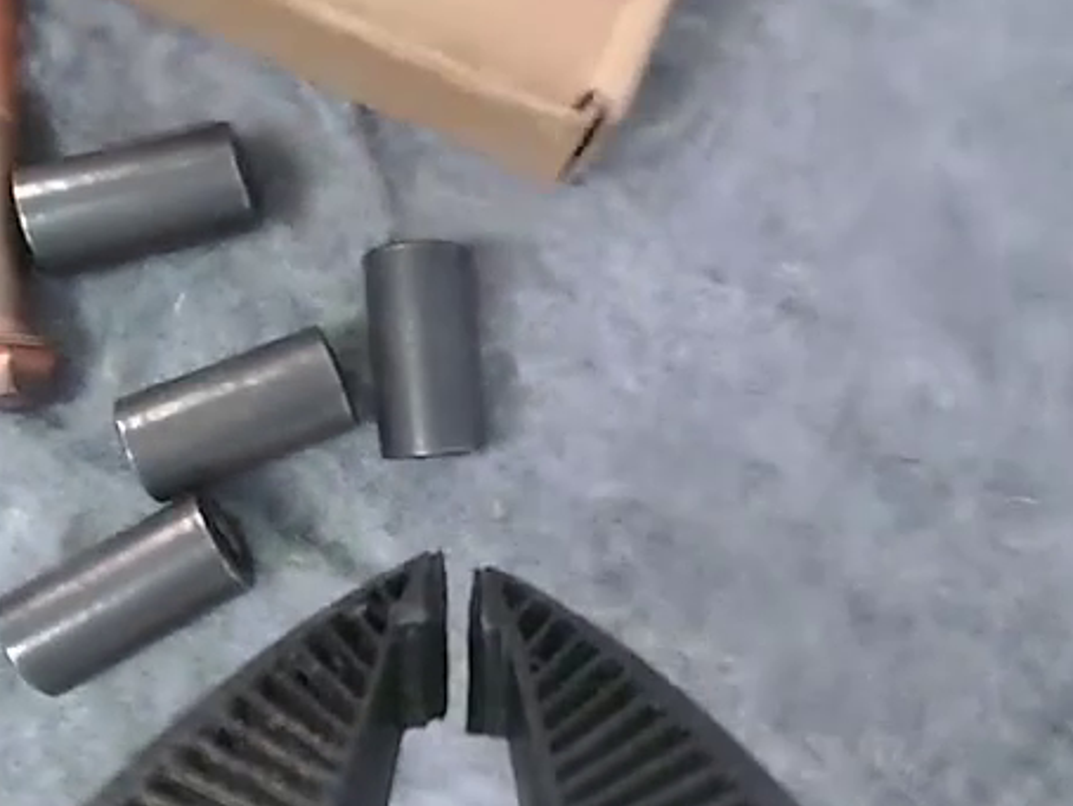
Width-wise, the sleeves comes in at 17 millimeters.
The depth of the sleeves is 164 millimeters.
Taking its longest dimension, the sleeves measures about 35 millimeters.
